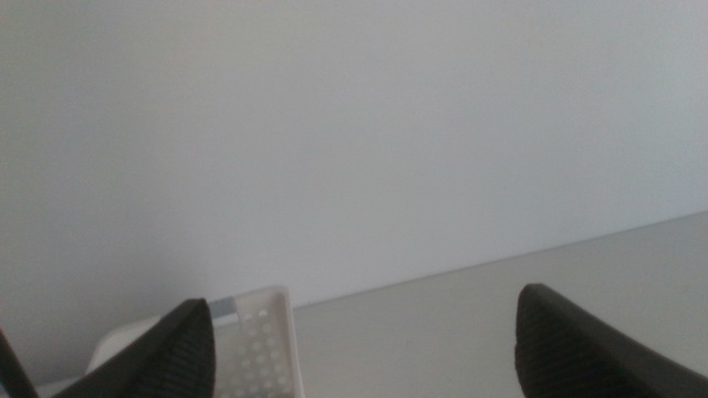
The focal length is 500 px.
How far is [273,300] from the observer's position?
485 millimetres

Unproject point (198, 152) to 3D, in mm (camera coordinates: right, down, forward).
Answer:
(-178, -53, 575)

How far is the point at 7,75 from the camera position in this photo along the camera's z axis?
0.51m

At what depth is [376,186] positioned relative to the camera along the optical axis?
0.64m

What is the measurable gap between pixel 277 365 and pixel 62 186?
1.036 ft

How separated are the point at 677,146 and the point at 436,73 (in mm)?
355

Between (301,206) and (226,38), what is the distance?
218 mm

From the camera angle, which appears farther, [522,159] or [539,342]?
[522,159]

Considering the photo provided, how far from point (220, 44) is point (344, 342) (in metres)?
0.37

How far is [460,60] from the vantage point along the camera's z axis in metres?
0.57

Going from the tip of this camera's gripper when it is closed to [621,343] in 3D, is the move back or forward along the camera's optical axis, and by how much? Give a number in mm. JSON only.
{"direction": "back", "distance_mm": 31}

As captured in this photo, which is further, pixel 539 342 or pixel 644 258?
pixel 644 258

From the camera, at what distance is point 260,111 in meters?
0.56

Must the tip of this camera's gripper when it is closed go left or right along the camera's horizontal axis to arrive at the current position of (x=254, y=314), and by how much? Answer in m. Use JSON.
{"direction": "left", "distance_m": 0.101}

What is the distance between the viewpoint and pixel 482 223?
685mm

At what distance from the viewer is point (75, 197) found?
1.896 ft

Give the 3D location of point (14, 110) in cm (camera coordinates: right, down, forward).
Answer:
(-35.3, -9.2, 52.4)

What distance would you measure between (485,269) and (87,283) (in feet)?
1.70

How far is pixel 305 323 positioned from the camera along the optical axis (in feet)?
2.19

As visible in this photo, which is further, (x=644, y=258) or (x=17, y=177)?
(x=644, y=258)

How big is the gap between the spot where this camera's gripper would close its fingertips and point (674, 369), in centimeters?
6.2

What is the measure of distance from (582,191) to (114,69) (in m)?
0.59

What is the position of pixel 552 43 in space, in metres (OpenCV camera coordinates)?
(0.230, -0.179, 0.582)

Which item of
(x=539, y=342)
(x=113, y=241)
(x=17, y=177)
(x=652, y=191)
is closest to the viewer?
(x=539, y=342)

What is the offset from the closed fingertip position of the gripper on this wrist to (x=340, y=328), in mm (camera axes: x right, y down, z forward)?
(-21, 136, 524)

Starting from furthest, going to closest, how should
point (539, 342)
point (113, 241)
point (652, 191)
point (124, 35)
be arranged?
point (652, 191) > point (113, 241) > point (124, 35) > point (539, 342)

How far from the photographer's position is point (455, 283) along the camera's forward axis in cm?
68.3
